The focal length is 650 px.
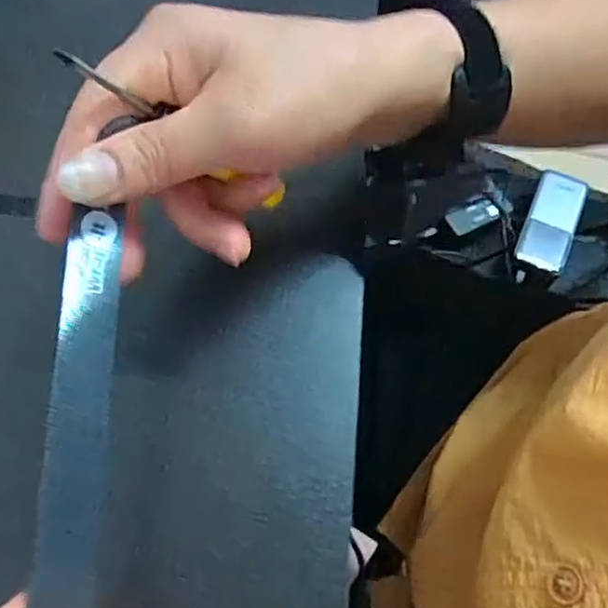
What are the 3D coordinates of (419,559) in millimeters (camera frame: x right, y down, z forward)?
(57, 127, 340)

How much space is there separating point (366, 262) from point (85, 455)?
1.939ft

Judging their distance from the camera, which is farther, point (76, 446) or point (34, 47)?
point (34, 47)

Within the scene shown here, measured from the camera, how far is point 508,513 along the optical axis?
0.270m

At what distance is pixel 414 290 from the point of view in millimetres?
784

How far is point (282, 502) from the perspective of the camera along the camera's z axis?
1.046 feet

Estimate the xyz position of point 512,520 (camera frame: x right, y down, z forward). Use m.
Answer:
(0.080, 0.084, 0.267)

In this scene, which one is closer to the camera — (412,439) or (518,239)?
(518,239)

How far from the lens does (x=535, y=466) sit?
25.8 cm

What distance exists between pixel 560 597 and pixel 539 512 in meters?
0.028

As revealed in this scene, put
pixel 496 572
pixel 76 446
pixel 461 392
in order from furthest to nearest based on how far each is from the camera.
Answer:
1. pixel 461 392
2. pixel 496 572
3. pixel 76 446

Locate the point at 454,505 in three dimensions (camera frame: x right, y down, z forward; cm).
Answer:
(7.4, 9.9, 33.8)

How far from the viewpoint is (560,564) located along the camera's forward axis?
24.5 cm

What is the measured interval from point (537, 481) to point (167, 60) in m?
0.204

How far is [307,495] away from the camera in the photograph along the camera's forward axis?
0.321m

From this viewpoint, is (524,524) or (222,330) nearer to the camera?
(524,524)

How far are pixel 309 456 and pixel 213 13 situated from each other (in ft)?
0.685

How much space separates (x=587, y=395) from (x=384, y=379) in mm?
578

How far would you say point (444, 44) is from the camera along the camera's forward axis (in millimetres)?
254

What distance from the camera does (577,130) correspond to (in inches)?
13.66

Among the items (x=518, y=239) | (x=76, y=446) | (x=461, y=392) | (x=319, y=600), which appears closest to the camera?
(x=76, y=446)

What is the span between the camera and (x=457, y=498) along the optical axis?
33.9cm

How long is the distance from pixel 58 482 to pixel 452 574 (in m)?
0.202
